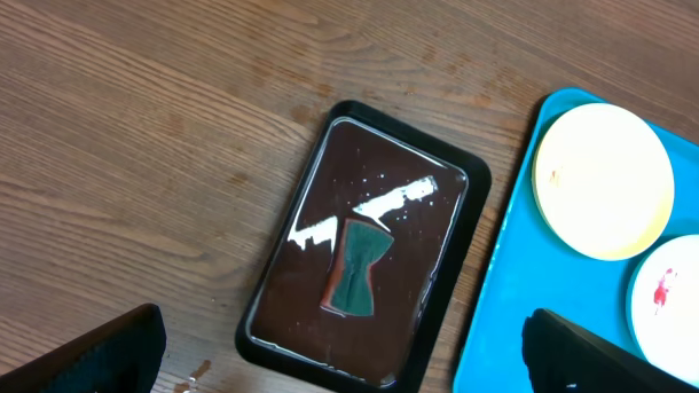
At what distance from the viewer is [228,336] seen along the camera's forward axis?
37.3 centimetres

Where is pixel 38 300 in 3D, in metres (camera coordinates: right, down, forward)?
(-0.293, 0.098, 0.344)

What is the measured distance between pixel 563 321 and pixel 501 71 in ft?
1.423

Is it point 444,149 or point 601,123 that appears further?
point 601,123

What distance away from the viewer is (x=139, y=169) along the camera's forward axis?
0.370 meters

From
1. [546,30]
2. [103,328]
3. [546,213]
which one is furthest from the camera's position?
[546,30]

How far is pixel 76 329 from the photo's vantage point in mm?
348

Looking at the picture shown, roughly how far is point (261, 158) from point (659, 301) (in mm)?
509

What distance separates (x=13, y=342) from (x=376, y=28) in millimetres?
483

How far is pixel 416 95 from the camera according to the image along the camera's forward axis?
0.431m

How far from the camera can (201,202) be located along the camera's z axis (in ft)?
1.240

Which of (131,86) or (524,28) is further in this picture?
(524,28)

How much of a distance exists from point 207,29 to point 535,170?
40.2cm

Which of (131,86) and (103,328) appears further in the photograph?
(131,86)

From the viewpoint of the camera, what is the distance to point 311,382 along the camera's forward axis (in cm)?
36.7

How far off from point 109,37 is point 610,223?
0.607 m

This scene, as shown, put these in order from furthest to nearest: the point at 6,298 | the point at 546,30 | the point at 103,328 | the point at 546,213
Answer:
the point at 546,30 → the point at 546,213 → the point at 6,298 → the point at 103,328

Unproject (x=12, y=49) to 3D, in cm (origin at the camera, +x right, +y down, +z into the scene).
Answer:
(-33.2, -14.4, 35.8)

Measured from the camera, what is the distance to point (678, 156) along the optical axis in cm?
48.5

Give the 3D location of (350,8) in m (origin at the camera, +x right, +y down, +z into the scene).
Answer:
(0.000, -0.216, 0.425)

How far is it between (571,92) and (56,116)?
0.572m

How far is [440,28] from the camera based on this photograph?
1.456 ft

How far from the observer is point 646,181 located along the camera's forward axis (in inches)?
18.29
